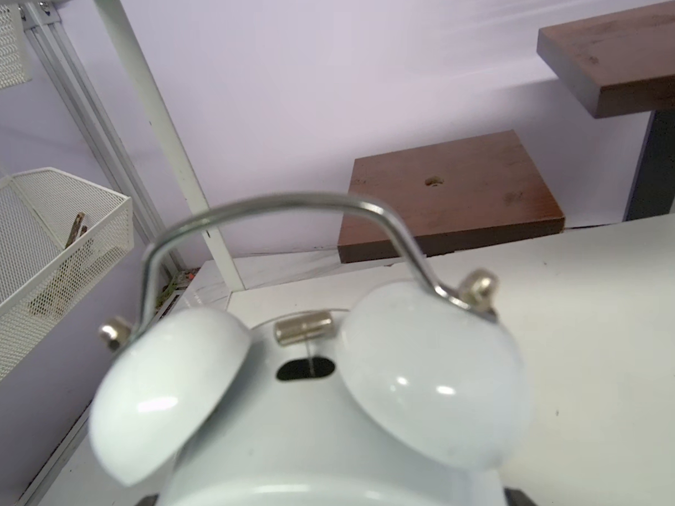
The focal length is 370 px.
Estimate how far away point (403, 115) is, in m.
0.441
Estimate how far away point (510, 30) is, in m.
0.373
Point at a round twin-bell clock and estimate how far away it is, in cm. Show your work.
Location: (339, 423)
Edges: (91, 417), (528, 417)
Apparent span = 528 − 91 = 437 px
Physical span ≈ 7.5 cm
Distance = focal length × physical span ÷ apparent span = 370 × 7.5 ÷ 437 = 6.4 cm
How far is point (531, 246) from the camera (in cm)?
22.6
